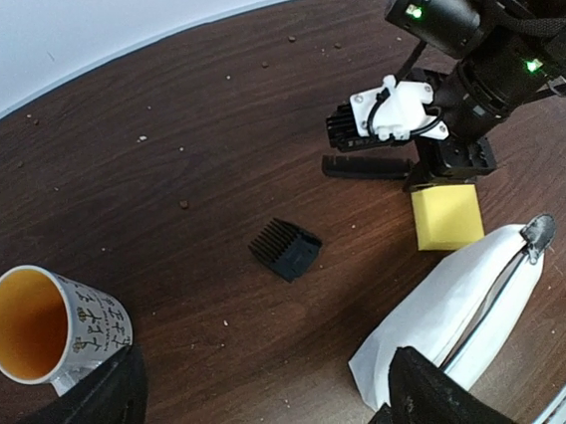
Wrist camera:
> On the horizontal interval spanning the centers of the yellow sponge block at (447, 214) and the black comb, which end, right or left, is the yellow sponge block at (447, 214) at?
Right.
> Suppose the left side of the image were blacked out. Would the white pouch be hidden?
No.
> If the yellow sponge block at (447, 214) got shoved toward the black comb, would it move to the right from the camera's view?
No.
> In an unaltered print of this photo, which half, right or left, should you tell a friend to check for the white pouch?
Right.
